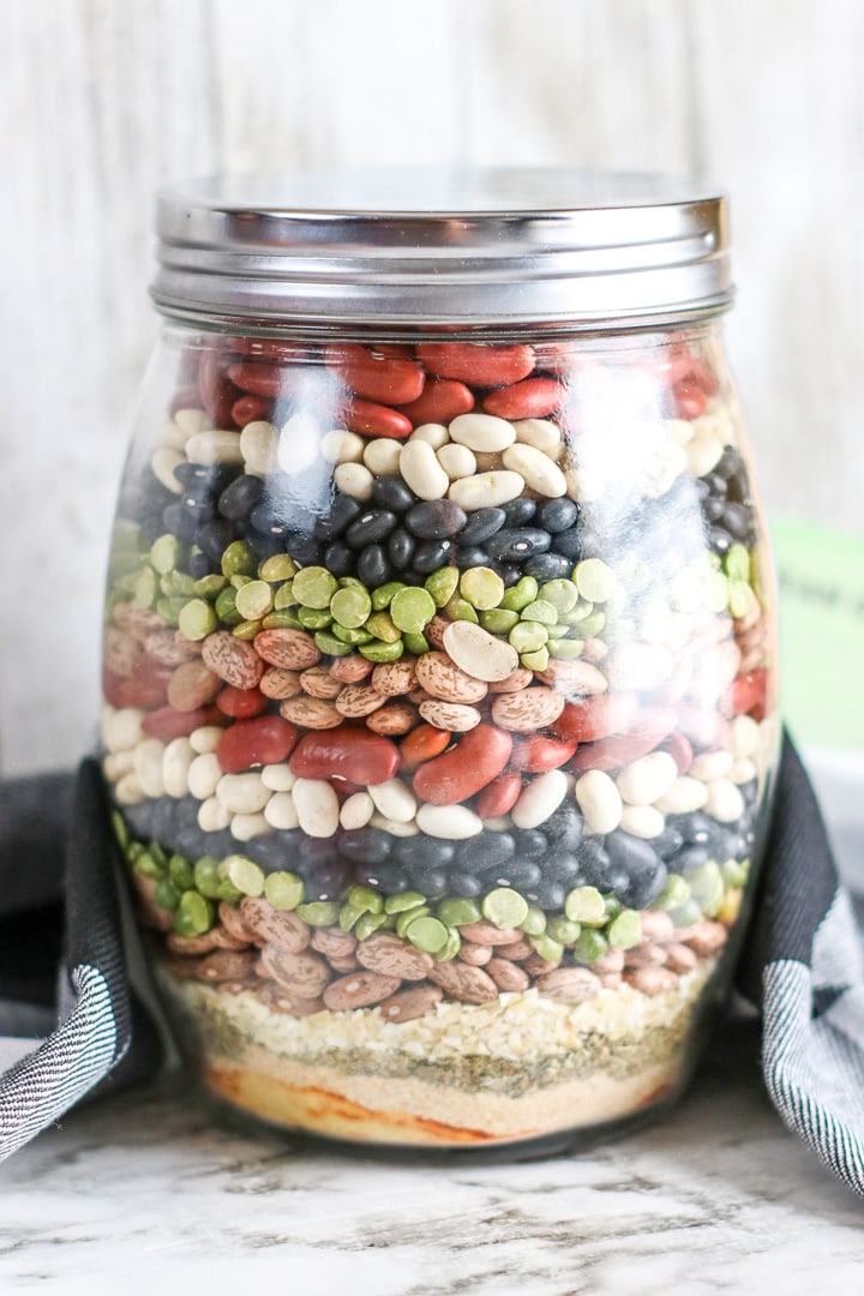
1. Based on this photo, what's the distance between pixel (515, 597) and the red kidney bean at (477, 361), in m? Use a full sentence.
A string stretched from pixel (515, 597) to the red kidney bean at (477, 361) would measure 0.036 m.
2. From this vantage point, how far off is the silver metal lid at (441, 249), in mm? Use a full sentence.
Measured from the camera, the silver metal lid at (441, 249) is 345 mm away.
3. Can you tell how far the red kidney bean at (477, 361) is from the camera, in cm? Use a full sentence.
The z-distance from the camera to the red kidney bean at (477, 361) is 35.1 cm.
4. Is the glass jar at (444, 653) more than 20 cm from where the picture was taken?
Yes.
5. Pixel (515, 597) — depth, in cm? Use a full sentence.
Pixel (515, 597) appears at a camera distance of 34.9 cm.
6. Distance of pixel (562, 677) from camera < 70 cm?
Yes.
